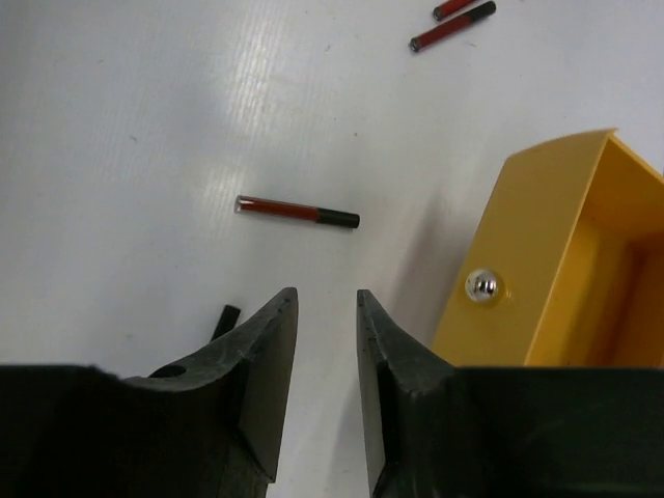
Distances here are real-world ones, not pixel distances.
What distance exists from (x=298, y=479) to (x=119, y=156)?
296 mm

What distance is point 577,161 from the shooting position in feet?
0.778

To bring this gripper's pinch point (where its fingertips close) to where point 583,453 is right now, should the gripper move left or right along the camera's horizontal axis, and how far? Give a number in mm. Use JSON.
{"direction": "right", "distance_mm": 24}

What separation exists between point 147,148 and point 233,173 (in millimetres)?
65

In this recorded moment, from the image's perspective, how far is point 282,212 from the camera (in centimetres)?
33.1

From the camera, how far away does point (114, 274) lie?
11.60 inches

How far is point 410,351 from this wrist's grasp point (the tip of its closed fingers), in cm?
6.4

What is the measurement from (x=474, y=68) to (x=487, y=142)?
0.244ft

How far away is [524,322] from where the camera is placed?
0.220 m

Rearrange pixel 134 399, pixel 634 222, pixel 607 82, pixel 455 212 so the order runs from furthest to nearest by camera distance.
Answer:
1. pixel 607 82
2. pixel 455 212
3. pixel 634 222
4. pixel 134 399

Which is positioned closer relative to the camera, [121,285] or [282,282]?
[121,285]

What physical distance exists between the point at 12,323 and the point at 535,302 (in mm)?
333

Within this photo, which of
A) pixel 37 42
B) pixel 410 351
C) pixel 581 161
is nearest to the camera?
pixel 410 351

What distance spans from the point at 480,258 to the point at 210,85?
24.2 cm

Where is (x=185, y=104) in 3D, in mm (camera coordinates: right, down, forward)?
(-120, -109, 312)

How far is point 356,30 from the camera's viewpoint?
0.361 m

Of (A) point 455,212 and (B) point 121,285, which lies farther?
(A) point 455,212

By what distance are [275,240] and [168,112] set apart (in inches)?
4.99

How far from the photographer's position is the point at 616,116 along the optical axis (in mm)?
478

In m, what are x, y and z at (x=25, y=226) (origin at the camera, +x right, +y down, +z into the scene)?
(-0.216, -0.013, 0.276)

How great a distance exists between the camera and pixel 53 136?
0.923 feet

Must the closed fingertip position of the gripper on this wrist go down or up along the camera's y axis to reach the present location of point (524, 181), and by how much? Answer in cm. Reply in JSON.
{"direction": "up", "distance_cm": 6.2}

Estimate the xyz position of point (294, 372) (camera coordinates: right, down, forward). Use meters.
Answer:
(-0.040, 0.107, 0.342)

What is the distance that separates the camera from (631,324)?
32.7 centimetres

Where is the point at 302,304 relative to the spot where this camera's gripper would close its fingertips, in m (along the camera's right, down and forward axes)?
(-0.027, 0.030, 0.195)

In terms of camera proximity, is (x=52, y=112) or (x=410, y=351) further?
(x=52, y=112)

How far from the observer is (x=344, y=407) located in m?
0.358
